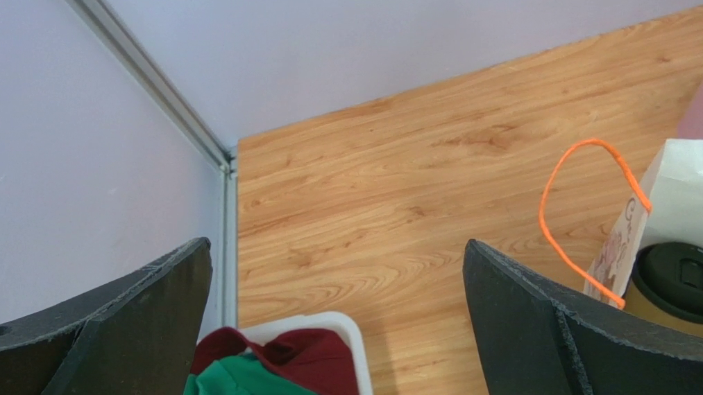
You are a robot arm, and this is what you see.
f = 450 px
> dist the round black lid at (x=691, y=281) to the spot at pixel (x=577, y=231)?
About 18.5 cm
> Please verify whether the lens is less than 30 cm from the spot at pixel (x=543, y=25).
No
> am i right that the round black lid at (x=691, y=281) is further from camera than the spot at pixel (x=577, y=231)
No
